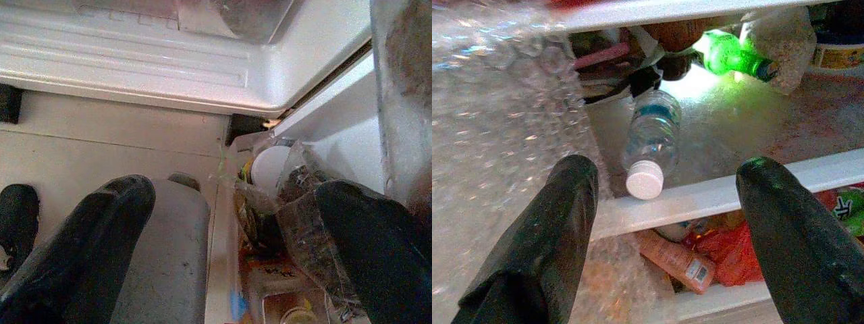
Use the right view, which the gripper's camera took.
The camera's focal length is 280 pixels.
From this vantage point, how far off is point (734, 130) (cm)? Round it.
40
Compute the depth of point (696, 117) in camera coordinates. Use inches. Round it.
17
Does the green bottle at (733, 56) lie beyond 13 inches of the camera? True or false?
true
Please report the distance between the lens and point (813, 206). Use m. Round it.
0.07
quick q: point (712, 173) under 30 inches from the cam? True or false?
true
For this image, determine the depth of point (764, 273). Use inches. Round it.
3
